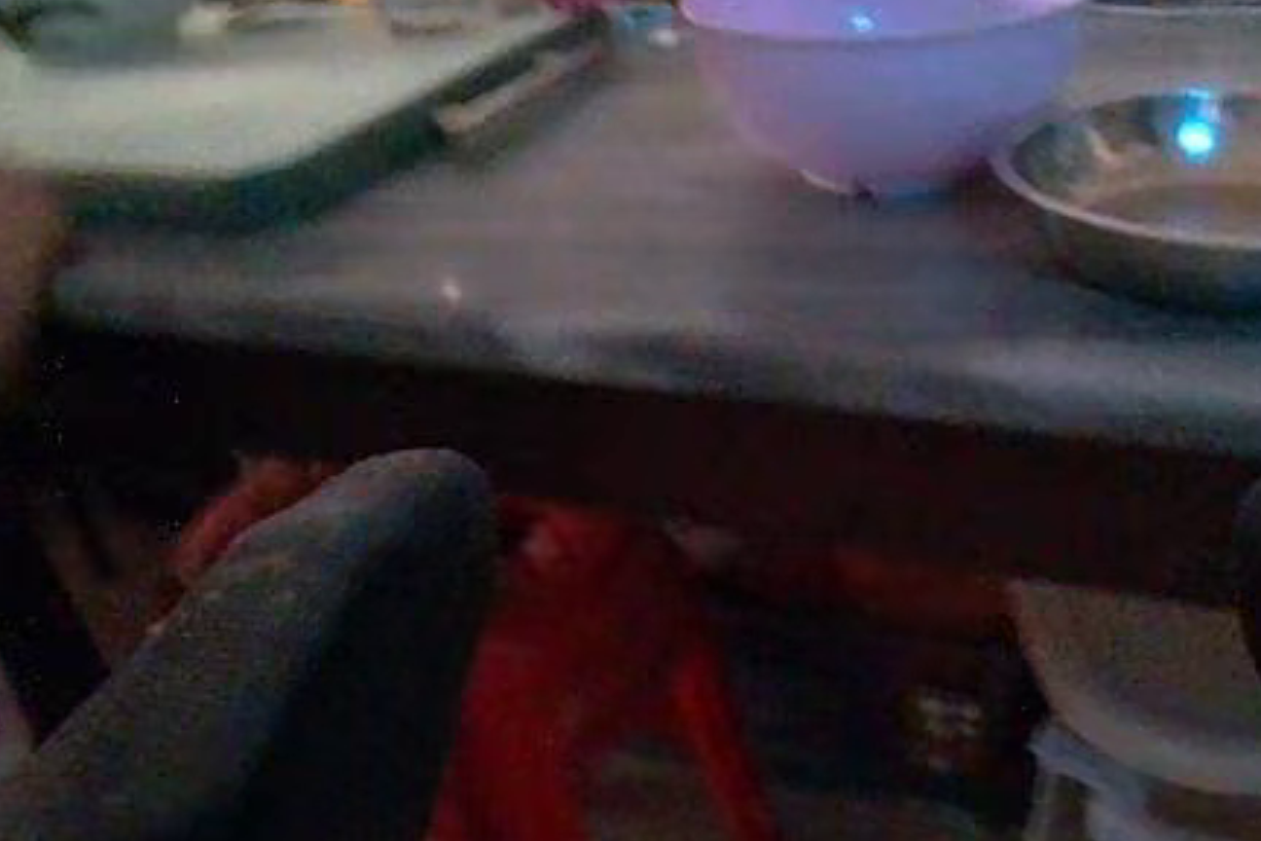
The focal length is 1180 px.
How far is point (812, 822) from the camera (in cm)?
99.0
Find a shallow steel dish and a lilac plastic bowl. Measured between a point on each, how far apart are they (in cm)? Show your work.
Shallow steel dish: pixel (1201, 200), depth ≈ 36.2 cm
Lilac plastic bowl: pixel (900, 112), depth ≈ 37.0 cm
Difference across the image ≈ 9.6 cm
Depth difference = 37.0 − 36.2 = 0.8 cm
Distance = √(difference across the image² + depth difference²) = √(9.6² + 0.8²) = 9.6 cm
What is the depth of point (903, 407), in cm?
31.5
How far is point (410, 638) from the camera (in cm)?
8.0
